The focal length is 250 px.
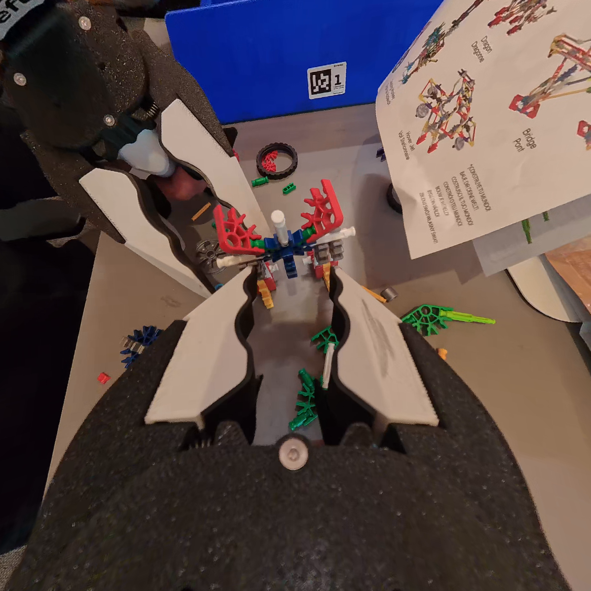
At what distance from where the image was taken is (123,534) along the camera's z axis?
4.1 centimetres

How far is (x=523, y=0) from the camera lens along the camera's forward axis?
0.11 meters

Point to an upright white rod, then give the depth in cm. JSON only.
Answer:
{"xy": [277, 225], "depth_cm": 12.1}

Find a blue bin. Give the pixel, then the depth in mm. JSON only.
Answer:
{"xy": [271, 57], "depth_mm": 243}

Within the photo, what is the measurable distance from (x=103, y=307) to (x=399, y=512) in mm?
274

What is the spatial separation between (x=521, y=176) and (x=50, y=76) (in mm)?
229

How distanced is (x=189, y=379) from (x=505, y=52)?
0.618 feet

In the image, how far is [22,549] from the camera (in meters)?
0.77

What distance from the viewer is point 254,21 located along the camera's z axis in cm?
21.6

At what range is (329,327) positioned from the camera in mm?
193

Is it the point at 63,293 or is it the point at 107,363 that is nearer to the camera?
the point at 107,363

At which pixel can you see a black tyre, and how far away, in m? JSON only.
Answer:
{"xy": [276, 161], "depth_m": 0.274}

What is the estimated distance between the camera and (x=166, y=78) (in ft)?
0.45

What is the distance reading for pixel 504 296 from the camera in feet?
0.64

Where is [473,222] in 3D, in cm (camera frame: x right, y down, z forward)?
(7.9, -3.2, 11.0)

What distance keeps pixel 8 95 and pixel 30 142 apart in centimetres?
2.1

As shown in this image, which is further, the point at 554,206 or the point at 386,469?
the point at 554,206

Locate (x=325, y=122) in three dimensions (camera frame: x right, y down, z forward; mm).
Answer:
(35, -202, 289)

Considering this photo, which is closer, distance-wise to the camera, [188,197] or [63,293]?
[188,197]

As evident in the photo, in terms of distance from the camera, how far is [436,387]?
70mm
